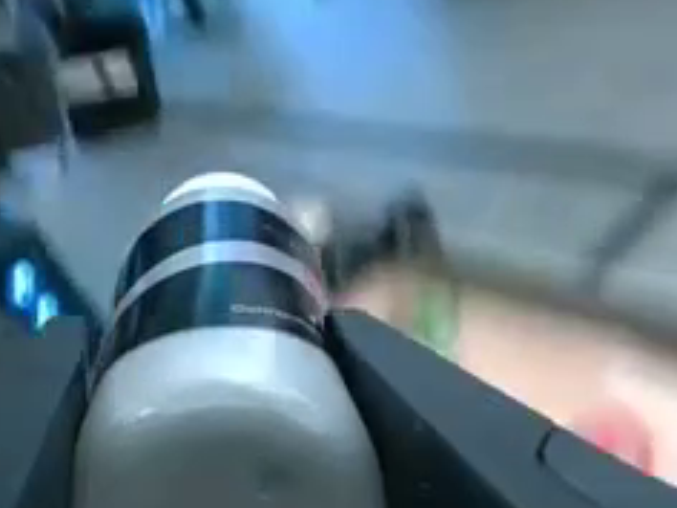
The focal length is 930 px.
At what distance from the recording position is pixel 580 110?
276.2 centimetres

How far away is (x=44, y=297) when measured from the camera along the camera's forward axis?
2484 mm

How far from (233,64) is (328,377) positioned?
14.536 ft

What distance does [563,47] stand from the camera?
3119mm

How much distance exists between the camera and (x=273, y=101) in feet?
12.558

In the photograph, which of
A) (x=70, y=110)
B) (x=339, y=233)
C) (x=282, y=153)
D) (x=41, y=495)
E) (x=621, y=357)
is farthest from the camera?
(x=282, y=153)

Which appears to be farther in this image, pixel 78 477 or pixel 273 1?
pixel 273 1

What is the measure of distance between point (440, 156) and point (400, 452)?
285.6 centimetres

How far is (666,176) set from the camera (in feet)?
7.797

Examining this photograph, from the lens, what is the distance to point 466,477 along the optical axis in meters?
0.079

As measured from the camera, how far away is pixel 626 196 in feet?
7.762

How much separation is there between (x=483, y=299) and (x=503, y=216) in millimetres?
1722

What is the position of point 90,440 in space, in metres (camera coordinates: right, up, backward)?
(-0.023, -0.017, -0.084)

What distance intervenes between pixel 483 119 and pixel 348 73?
90.7cm

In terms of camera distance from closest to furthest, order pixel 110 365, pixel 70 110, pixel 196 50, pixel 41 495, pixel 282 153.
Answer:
pixel 41 495 → pixel 110 365 → pixel 70 110 → pixel 282 153 → pixel 196 50

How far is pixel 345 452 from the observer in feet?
0.284

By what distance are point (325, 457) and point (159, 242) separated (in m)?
0.045

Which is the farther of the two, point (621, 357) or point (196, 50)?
point (196, 50)

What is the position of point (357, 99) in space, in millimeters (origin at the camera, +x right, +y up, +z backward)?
(55, 569, -3499)

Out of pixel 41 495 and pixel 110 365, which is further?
pixel 110 365

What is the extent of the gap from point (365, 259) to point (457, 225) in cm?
168.1

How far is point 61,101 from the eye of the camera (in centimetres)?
39.2

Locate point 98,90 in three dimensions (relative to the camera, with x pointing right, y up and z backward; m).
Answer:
(-0.107, 0.073, -0.407)
